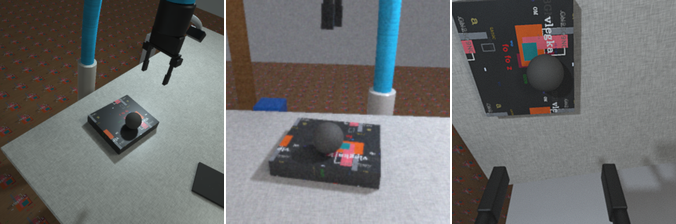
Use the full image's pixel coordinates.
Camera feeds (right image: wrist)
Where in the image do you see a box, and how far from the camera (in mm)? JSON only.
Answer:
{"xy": [510, 50], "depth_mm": 294}

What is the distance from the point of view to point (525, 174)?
0.52m

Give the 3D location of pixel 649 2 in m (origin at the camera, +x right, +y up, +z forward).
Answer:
(0.134, 0.171, 0.296)

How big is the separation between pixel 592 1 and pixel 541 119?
0.24 metres

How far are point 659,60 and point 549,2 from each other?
0.738ft

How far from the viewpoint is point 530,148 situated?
0.47m

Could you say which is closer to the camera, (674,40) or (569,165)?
(674,40)

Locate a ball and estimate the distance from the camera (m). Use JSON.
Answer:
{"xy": [545, 72], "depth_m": 0.261}

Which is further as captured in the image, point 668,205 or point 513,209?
point 513,209

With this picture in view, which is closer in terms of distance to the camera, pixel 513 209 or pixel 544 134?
pixel 544 134

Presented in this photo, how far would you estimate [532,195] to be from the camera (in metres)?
0.68

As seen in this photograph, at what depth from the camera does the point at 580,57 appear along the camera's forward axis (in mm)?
341

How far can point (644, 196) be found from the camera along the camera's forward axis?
0.62 metres

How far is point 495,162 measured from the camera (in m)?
0.49

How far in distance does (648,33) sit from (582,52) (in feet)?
0.38

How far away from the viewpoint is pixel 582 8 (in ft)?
0.97

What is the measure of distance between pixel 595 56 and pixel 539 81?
0.13 m

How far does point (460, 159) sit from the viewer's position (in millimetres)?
1773

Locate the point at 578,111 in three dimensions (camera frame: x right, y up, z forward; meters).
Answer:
(0.032, 0.002, 0.409)
